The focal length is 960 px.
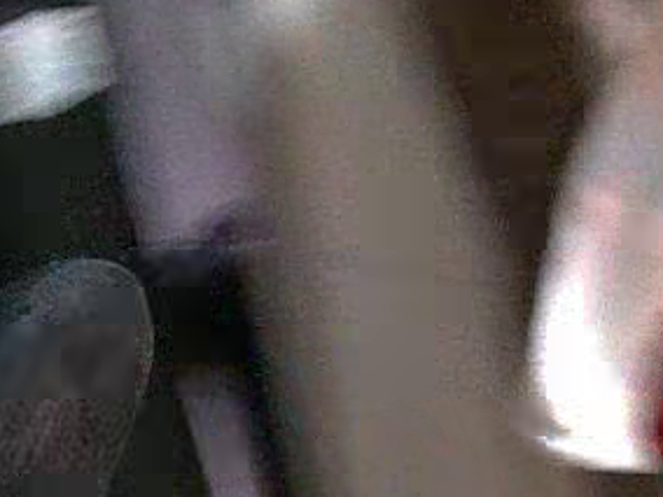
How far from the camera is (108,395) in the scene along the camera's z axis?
92mm

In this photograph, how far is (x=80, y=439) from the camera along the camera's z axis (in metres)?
0.09

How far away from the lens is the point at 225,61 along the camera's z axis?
597 millimetres

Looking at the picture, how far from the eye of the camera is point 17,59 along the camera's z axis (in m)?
0.54

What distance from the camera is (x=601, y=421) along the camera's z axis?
33.8cm

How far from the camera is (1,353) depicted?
0.08 metres

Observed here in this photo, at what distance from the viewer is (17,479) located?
7.2 centimetres
